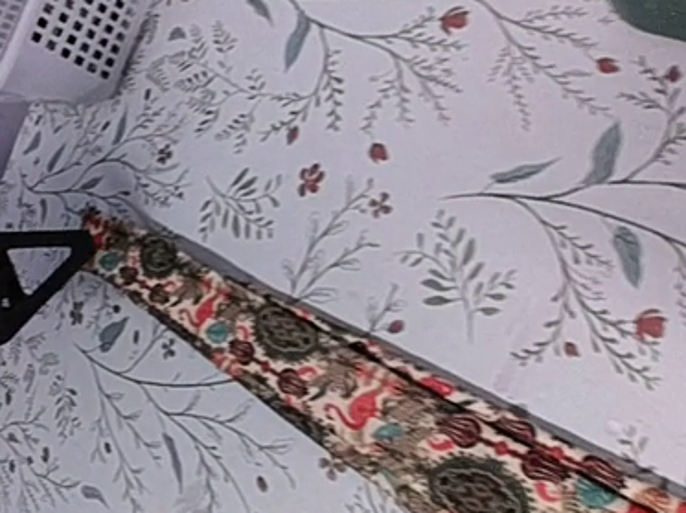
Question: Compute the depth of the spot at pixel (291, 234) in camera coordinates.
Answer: Estimated at 12.1 in.

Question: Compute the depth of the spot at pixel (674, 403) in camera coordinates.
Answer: Estimated at 7.4 in.

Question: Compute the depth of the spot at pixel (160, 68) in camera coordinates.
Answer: Estimated at 16.5 in.

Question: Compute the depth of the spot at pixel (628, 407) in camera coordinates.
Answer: Estimated at 7.8 in.

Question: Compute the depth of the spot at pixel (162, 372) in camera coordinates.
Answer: Estimated at 13.3 in.

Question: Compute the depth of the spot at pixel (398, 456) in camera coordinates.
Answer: Estimated at 9.1 in.

